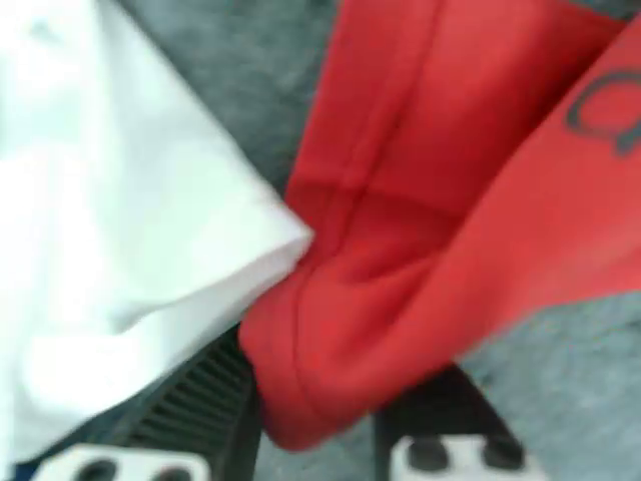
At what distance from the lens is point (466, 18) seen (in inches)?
3.97

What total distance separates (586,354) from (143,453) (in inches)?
4.61

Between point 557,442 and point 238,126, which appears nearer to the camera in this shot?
point 238,126

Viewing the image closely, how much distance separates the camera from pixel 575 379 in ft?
0.428

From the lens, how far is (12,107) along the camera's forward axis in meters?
0.113

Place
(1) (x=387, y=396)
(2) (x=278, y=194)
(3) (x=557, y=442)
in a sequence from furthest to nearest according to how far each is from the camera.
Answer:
1. (3) (x=557, y=442)
2. (2) (x=278, y=194)
3. (1) (x=387, y=396)

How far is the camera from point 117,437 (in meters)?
0.078

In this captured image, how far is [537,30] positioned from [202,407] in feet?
0.352

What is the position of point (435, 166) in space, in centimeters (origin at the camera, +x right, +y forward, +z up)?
(2.8, 11.1, 1.8)

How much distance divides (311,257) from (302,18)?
0.057 meters

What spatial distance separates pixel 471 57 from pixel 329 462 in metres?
0.119

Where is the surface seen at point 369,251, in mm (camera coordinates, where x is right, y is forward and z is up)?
(13, 115, -2)

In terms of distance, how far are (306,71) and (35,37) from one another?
0.216ft

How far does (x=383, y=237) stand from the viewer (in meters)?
0.116

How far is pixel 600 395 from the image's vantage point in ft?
0.432

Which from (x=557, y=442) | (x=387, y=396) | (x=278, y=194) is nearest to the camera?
(x=387, y=396)

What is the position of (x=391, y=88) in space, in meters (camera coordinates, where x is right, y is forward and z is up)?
(0.017, 0.106, 0.036)

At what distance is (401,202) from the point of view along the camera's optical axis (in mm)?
115

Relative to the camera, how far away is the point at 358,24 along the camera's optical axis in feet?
0.344

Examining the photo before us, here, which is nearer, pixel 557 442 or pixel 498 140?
pixel 498 140

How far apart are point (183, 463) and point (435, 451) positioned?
4.1 centimetres

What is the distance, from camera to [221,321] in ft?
0.402
